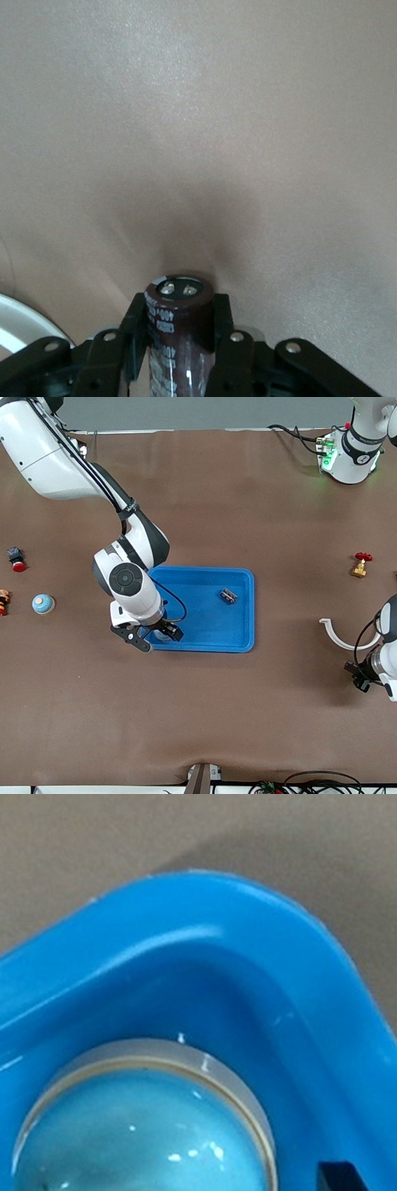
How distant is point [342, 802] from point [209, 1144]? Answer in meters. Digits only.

0.084

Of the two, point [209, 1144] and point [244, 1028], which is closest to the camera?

point [209, 1144]

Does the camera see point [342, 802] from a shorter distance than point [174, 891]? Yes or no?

no

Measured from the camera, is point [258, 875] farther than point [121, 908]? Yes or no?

yes

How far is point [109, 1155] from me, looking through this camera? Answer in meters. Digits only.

0.147

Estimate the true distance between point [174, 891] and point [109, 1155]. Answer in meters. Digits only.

0.055

